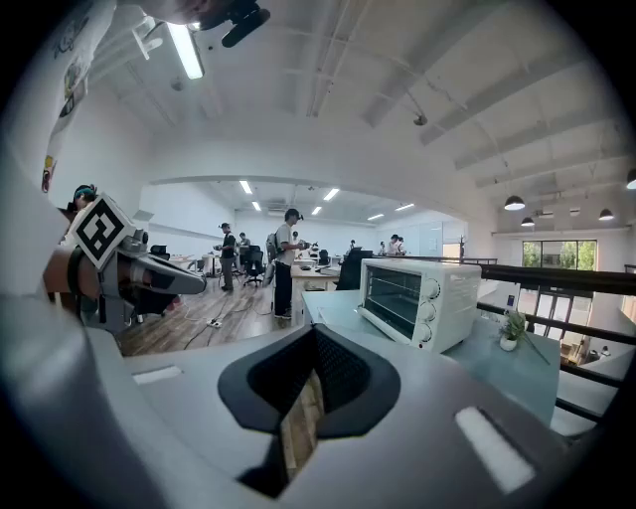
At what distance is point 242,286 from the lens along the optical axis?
3838 millimetres

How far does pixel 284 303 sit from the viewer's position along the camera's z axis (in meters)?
2.235

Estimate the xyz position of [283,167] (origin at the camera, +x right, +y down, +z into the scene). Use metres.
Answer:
(-0.506, -1.270, 2.057)

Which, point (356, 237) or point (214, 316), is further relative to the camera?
point (356, 237)

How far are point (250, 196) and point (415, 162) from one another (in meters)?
4.701

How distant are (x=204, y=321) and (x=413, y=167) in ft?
15.687

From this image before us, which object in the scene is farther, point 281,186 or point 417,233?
point 417,233

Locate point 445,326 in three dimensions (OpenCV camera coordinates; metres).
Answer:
(0.338, 0.198, 0.297)

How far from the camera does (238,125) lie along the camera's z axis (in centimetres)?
178.2

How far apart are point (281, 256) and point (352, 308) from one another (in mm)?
1590

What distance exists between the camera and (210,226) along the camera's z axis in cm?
412.1

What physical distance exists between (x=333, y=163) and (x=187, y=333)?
127.76 inches

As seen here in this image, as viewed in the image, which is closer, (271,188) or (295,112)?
(295,112)

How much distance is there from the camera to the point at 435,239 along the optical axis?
13.646 feet

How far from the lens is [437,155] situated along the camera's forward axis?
8.802 ft

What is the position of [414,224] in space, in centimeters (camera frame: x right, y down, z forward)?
(352.8, -99.2, 480.8)

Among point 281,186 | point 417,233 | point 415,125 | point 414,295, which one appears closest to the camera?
point 414,295

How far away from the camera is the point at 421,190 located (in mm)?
2777

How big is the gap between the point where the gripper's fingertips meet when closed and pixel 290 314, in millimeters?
2359

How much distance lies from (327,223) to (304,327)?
504.3 centimetres

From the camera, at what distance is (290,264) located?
2216mm

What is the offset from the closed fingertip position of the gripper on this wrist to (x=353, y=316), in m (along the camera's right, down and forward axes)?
(0.175, 0.252, 0.551)

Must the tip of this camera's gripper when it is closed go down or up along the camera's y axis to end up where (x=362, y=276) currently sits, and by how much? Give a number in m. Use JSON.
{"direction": "down", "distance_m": 0.067}

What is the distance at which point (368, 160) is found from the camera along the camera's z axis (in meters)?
2.374

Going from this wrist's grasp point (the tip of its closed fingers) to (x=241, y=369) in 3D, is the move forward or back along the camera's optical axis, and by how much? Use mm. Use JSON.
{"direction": "back", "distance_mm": 54}

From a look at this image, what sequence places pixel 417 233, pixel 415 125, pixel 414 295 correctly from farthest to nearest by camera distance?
pixel 417 233
pixel 415 125
pixel 414 295

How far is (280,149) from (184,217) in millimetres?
3015
